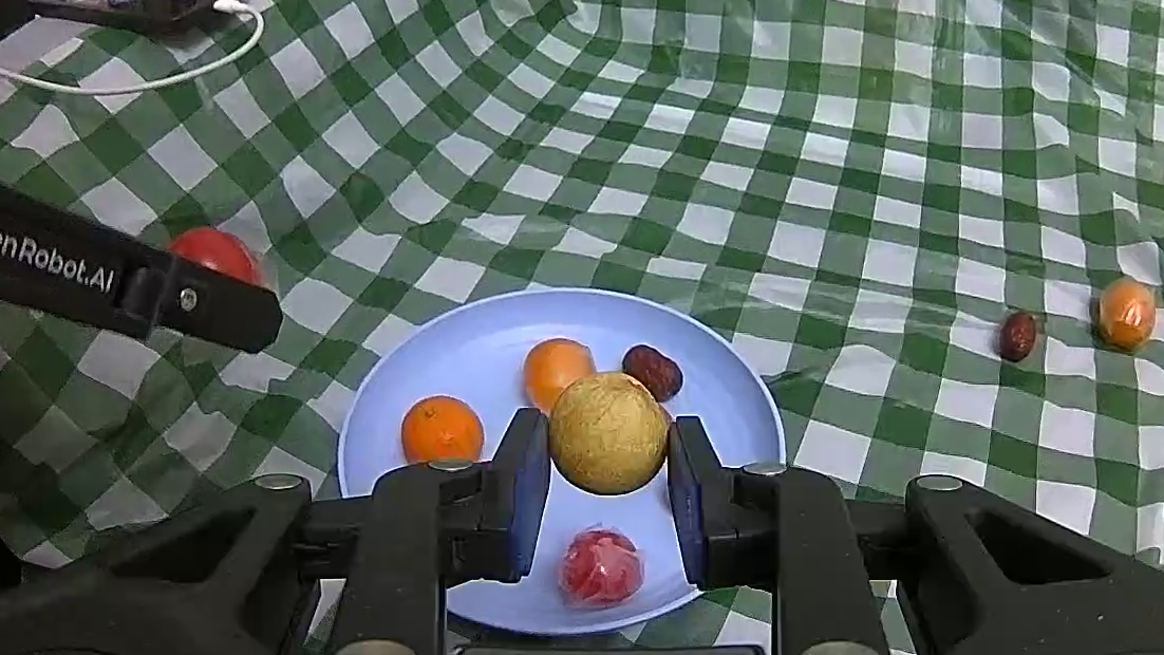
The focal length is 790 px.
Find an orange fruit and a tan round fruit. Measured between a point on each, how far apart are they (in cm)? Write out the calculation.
Orange fruit: at (543, 361), depth ≈ 37.6 cm
Tan round fruit: at (607, 433), depth ≈ 13.1 cm
Gap in the image plane ≈ 4.1 cm
Depth gap = 37.6 − 13.1 = 24.5 cm
Straight-line distance = √(gap in the image plane² + depth gap²) = √(4.1² + 24.5²) = 24.8 cm
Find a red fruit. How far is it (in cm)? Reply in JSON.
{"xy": [602, 572], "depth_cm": 28.7}
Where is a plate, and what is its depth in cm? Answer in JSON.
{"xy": [467, 352], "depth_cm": 40.4}
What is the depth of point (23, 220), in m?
0.11
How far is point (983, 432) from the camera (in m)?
0.37
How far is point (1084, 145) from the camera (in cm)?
54.1
